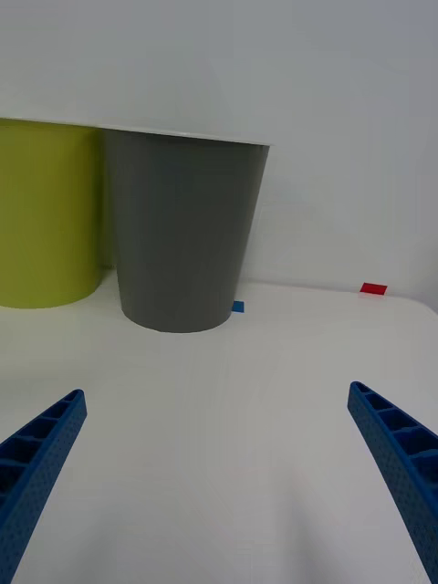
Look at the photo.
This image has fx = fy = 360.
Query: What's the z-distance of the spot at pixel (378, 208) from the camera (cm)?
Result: around 59 cm
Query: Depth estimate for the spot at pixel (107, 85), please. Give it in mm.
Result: around 511 mm
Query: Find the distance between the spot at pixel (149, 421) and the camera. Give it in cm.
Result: around 31 cm
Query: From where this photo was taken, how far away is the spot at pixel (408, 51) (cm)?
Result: around 49 cm
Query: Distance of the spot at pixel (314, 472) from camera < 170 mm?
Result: no
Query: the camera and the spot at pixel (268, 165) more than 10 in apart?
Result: yes
